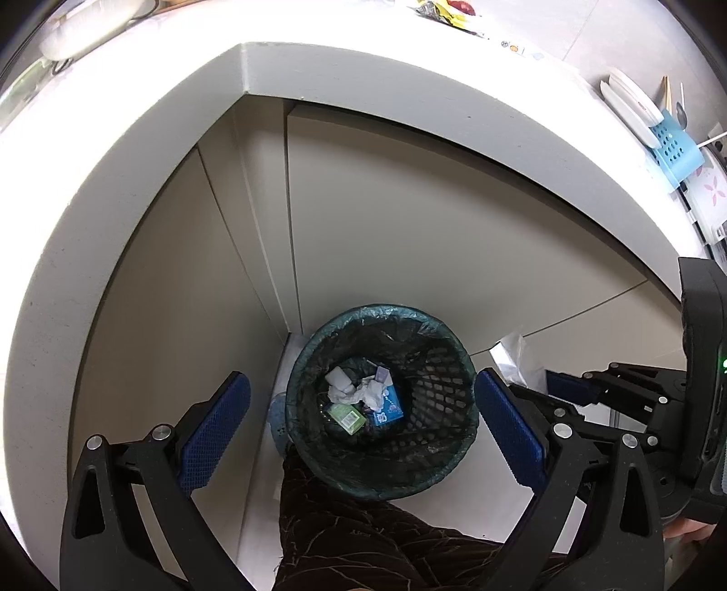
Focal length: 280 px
Order point x=346, y=402 and point x=485, y=521 by distance to the camera: which is closest? Tell me briefly.
Point x=346, y=402 is in front.

At what distance from the camera does point x=541, y=194 appear? Tell me briefly.
Somewhere near 168mm.

From the camera, how far is point x=404, y=467? Tell me briefly.
Its depth is about 372mm.

Depth estimate for point x=568, y=431, please. Tell me briefly.
Close to 61mm.

Does point x=592, y=288 or point x=375, y=96 sit farther from the camera? Tell me briefly.
The farther one is point x=592, y=288.

